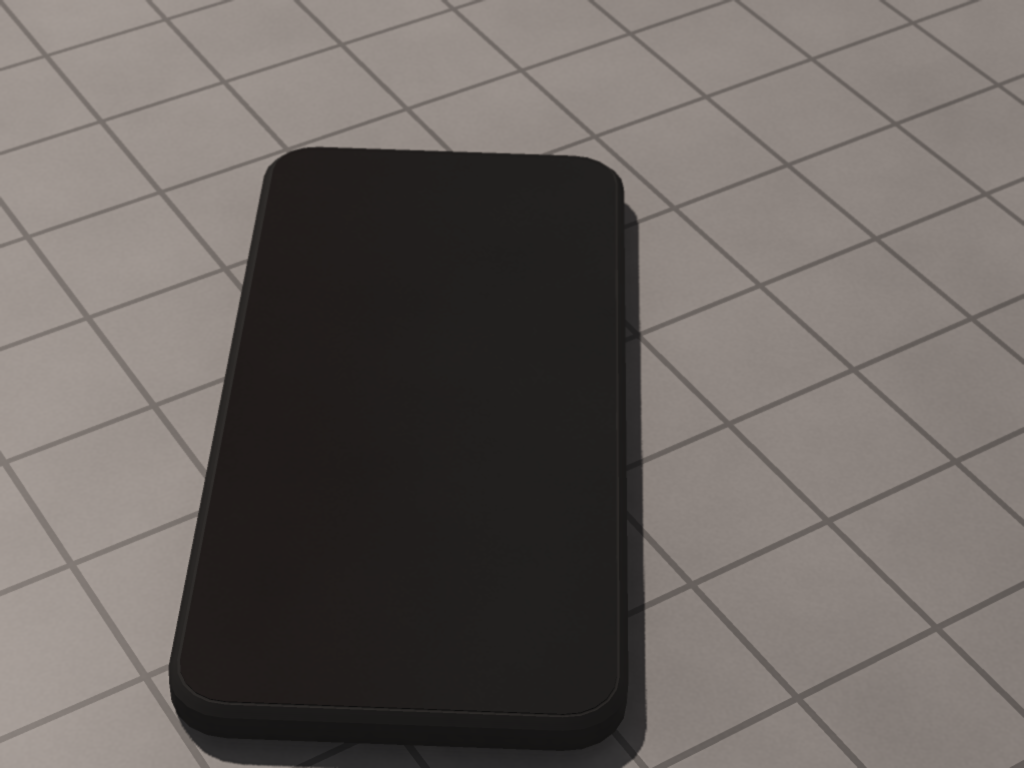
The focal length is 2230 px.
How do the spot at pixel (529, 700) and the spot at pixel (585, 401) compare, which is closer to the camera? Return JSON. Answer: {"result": "spot at pixel (529, 700)"}
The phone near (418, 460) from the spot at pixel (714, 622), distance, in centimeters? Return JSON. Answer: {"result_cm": 6.0}
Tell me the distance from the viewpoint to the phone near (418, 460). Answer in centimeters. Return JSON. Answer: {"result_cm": 39.5}
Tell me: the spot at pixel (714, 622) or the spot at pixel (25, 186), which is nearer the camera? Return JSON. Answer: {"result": "spot at pixel (714, 622)"}
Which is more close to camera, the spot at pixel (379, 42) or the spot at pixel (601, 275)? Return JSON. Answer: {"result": "spot at pixel (601, 275)"}
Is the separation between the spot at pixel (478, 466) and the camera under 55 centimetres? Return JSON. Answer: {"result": true}
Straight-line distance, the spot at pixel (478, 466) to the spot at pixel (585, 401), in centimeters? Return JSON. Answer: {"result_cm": 2.6}
